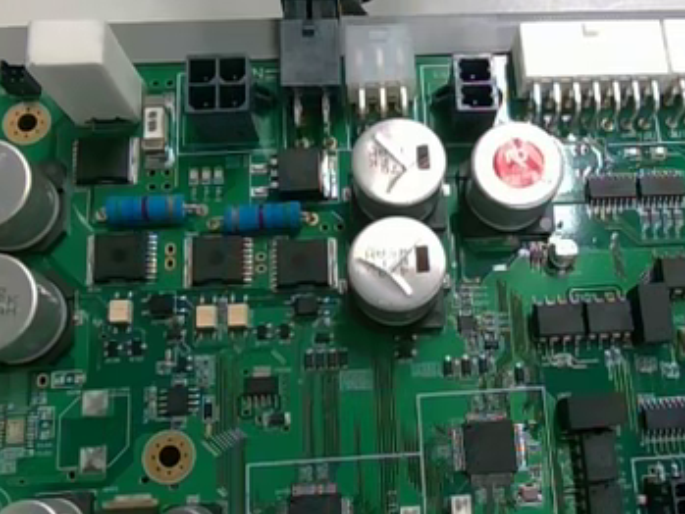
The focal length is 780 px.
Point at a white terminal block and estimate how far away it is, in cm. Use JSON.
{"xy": [83, 69], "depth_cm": 13.8}
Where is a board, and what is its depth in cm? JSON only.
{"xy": [315, 456], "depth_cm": 14.3}
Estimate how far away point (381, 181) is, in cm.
14.2
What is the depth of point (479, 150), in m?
0.146
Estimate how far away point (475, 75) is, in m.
0.157
